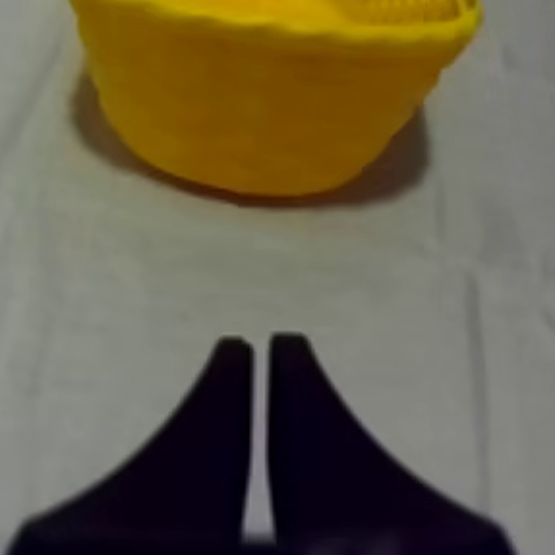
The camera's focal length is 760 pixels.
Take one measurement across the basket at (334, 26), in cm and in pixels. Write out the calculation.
Physical span ≈ 15.8 cm
Endpoints: (80, 26), (476, 26)
Apparent span = 476 - 80 = 396 px
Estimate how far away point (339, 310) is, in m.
0.306
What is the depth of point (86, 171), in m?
0.331
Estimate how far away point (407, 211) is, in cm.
35.0
